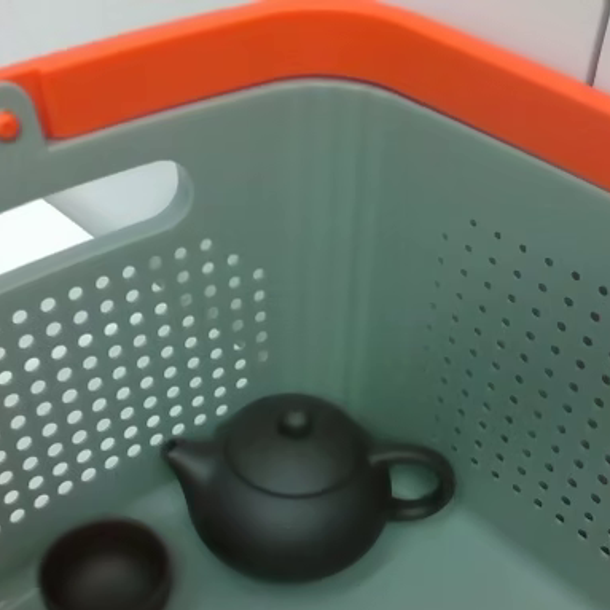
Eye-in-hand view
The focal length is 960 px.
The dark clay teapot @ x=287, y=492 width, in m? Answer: 0.086
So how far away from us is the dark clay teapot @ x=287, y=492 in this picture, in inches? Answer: 14.5
